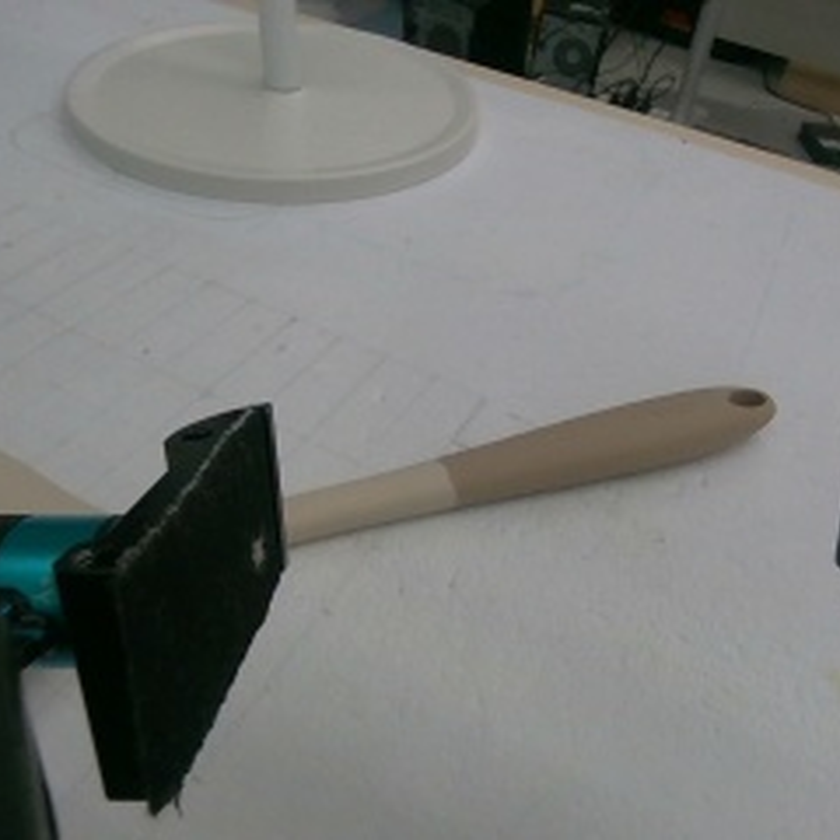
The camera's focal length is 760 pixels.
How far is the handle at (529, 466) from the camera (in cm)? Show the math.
Physical span ~ 1.8 cm
Edge pixels: (522, 435), (536, 492)
Span in the image = sqrt((536 - 522)**2 + (492 - 435)**2) = 59 px
Depth = focal length * physical span / span in the image = 760 * 1.8 / 59 = 23.2 cm
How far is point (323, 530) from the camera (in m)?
0.21
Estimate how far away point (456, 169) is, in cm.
37.8
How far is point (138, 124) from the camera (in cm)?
35.2
